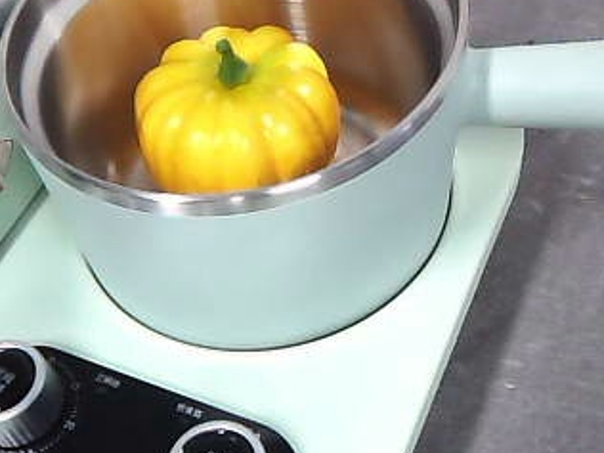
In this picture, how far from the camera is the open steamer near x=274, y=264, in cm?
It's roughly 27.3 cm from the lens.
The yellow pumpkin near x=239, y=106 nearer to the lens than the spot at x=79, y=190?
no
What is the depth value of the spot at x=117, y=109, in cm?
Roughly 34.2 cm.
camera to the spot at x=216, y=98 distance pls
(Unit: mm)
321 mm from the camera.
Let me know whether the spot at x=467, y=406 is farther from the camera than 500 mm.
no
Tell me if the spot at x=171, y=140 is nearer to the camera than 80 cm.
yes
